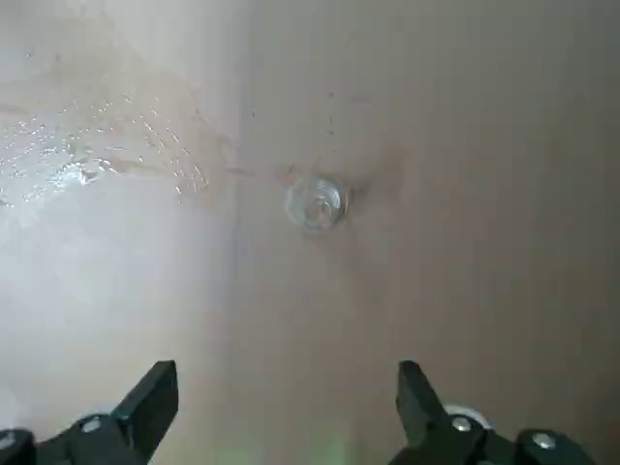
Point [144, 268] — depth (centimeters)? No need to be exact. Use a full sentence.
In this image, the depth of point [144, 268] is roughly 60 cm.
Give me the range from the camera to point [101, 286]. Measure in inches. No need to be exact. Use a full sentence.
The z-distance from the camera to point [101, 286] is 24 in.
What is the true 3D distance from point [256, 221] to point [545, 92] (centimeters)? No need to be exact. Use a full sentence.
distance from point [256, 221] to point [545, 92] is roughly 49 cm
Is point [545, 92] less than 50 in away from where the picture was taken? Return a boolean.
true
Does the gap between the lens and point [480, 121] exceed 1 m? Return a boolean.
false
